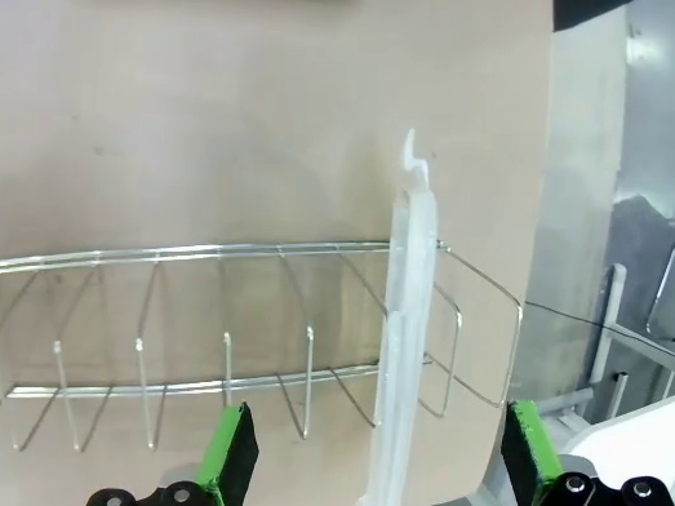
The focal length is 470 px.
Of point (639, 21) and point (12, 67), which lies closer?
point (12, 67)

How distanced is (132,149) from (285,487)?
258mm

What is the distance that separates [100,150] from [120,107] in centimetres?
2.7

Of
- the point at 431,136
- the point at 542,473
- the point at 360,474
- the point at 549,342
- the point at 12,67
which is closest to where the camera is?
the point at 542,473

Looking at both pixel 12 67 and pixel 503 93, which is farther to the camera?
pixel 503 93

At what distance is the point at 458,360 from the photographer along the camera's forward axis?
339 millimetres

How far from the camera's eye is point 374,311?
0.308m

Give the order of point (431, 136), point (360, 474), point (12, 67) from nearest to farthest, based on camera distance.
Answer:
point (12, 67) → point (431, 136) → point (360, 474)

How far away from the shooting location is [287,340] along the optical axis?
0.295m

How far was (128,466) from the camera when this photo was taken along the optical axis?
0.284m

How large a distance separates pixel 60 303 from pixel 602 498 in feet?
0.934

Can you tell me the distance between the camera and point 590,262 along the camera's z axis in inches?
57.34

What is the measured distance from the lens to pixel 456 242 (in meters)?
0.315

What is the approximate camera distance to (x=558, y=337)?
1493 millimetres

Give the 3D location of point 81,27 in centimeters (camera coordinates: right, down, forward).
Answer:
(-14.7, -13.1, 22.1)

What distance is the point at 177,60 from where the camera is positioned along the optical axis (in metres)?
0.242

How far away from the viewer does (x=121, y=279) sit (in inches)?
10.21

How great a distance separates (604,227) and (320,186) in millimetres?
1489

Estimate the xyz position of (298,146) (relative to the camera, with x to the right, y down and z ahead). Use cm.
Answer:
(-2.3, -6.3, 27.2)

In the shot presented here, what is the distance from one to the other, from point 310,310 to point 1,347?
0.207 meters

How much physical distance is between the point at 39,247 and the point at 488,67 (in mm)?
310

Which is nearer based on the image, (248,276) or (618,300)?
(248,276)

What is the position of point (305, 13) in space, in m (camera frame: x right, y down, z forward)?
(-0.020, -0.142, 0.255)
